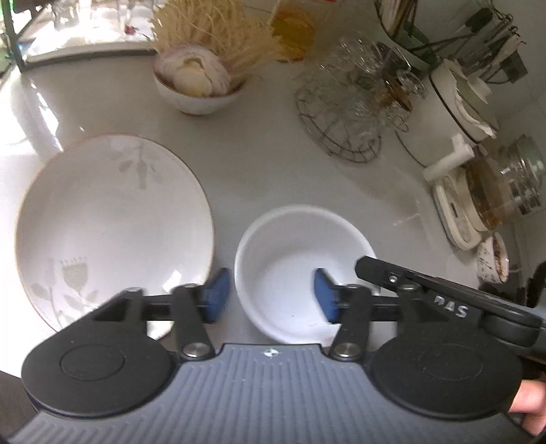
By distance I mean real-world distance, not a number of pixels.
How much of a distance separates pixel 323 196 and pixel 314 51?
0.981 feet

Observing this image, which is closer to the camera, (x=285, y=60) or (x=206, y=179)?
(x=206, y=179)

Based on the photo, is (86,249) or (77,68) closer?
(86,249)

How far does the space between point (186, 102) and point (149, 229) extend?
0.447ft

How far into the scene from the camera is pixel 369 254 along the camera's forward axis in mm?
195

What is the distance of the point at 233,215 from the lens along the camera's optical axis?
0.277 m

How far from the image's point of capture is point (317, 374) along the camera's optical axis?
5.1cm

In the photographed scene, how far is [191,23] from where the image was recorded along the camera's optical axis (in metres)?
0.217

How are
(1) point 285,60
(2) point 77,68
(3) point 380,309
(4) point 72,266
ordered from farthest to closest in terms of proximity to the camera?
(1) point 285,60 → (2) point 77,68 → (4) point 72,266 → (3) point 380,309

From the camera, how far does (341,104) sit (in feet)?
0.985

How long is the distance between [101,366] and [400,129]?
54.5 cm

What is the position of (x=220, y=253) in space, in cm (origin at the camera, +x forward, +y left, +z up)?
(25.7, 5.4, -3.9)

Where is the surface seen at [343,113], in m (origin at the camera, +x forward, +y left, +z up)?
(0.305, -0.092, 0.132)

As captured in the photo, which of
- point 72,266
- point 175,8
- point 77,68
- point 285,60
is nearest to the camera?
point 72,266

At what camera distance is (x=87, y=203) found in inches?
8.08

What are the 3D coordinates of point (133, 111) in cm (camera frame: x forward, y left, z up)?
(27.0, 17.7, 13.1)

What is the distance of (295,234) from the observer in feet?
0.644

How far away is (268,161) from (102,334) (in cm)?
28.4

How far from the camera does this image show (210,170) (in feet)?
0.934

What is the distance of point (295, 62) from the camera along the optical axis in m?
0.419

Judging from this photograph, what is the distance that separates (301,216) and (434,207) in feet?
1.271

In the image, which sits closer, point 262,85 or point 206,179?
point 206,179
